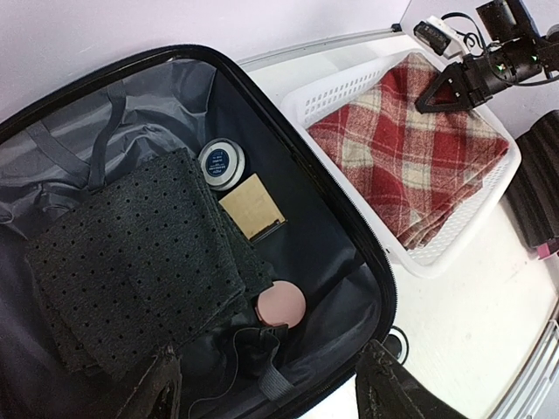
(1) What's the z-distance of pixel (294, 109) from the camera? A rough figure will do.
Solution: 0.34 m.
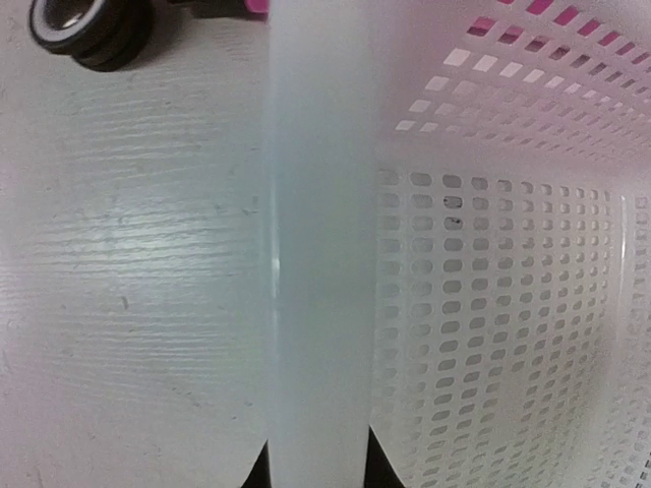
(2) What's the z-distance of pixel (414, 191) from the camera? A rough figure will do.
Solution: 0.17 m.
